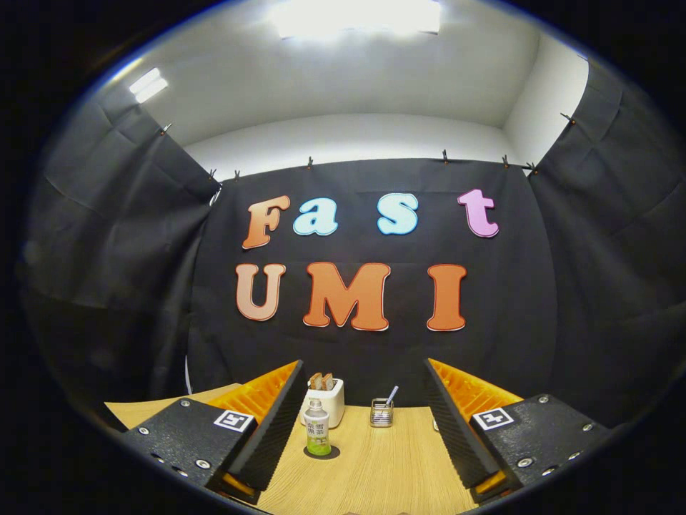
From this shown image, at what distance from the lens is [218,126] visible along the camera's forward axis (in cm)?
191.9

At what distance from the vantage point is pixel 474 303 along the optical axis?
2.477 ft

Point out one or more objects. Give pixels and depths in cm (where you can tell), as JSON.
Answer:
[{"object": "dark round coaster", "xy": [334, 452]}, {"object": "wooden table", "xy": [381, 465]}, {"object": "white toaster", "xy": [329, 400], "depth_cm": 53.3}, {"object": "small glass cup", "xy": [381, 413]}]

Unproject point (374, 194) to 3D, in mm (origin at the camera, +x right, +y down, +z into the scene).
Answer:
(139, -326, 1020)

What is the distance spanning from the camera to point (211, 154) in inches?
77.15

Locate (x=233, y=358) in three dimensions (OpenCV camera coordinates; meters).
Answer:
(-0.509, 0.511, 0.884)

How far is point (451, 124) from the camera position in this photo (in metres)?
1.688

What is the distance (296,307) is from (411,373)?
0.526m

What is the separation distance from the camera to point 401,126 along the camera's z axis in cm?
173.8

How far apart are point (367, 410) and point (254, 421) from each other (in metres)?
0.802

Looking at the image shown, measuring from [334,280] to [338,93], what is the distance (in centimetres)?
196.7

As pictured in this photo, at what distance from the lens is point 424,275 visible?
83.0 centimetres

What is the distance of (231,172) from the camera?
5.773 ft

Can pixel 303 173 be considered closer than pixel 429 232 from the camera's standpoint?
No

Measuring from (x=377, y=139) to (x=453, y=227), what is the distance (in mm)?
1278

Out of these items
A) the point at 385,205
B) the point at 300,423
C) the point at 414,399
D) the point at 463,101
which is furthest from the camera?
the point at 463,101

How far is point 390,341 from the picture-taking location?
0.776 metres

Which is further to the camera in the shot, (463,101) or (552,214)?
(463,101)
